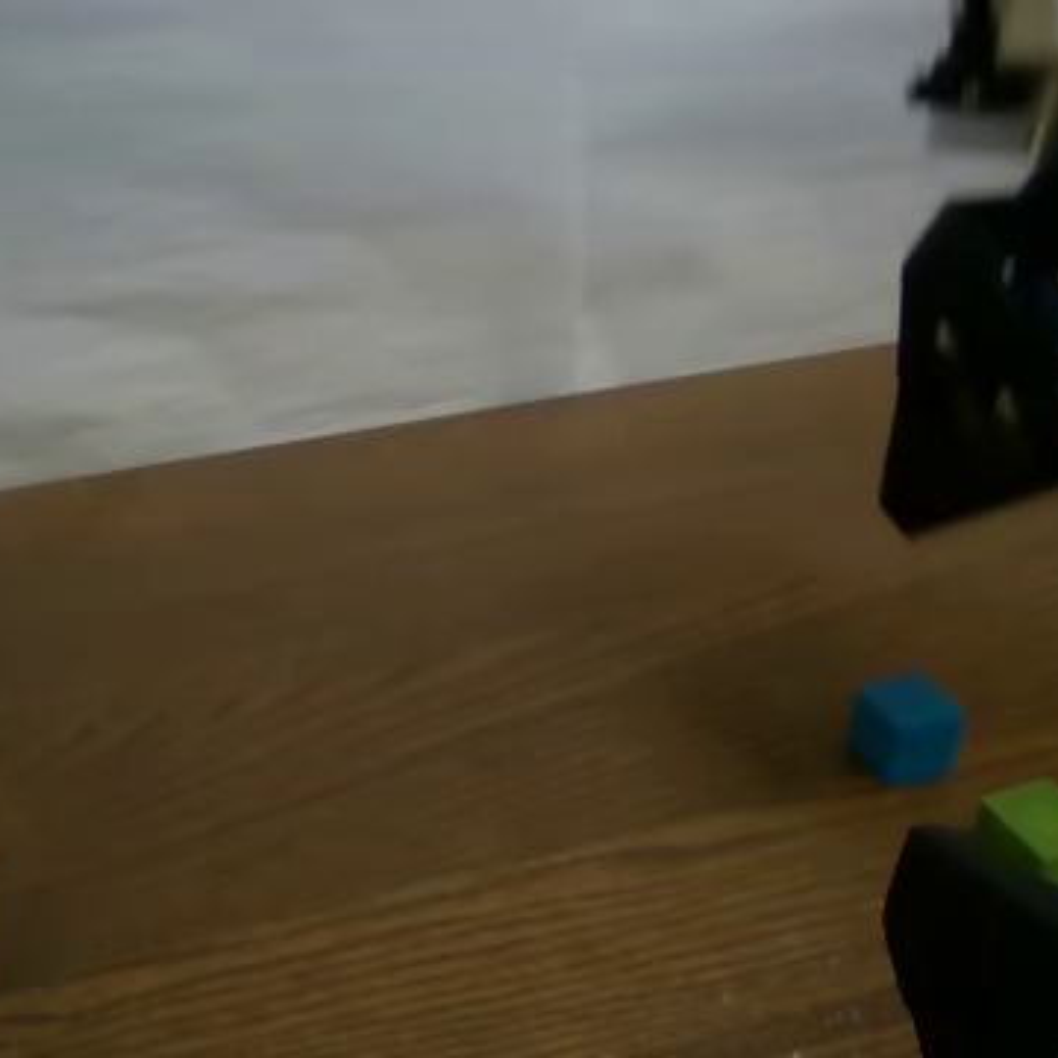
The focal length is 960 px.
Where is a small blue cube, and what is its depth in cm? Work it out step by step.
Position in the image: (906, 718)
Edges: (906, 674), (906, 783)
Size in the image = 783 - 674 = 109 px
Real size ≈ 3.8 cm
Depth = focal length * real size / size in the image = 960 * 3.8 / 109 = 33.5 cm
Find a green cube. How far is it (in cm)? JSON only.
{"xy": [1044, 836], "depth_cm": 27.9}
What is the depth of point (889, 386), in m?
0.645
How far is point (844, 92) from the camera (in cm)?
61.9
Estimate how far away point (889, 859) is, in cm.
30.6
